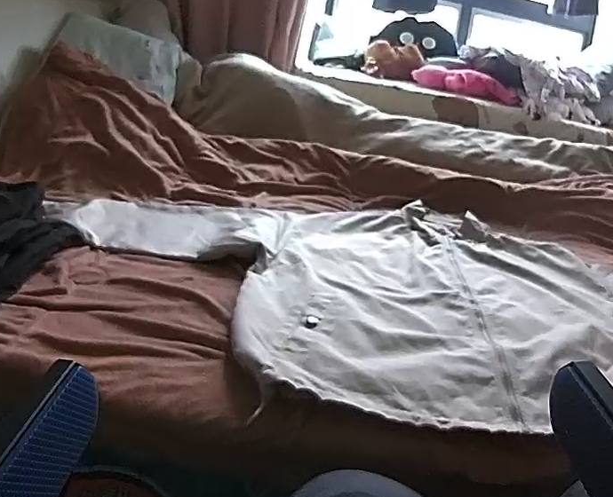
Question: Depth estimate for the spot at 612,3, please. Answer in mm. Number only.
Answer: 2102

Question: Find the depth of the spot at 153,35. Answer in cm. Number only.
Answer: 157.1

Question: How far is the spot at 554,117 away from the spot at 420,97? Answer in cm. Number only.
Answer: 56.8

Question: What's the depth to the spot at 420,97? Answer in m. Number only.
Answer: 1.964

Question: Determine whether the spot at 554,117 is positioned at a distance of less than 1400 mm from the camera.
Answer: no

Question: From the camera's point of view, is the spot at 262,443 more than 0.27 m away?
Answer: yes

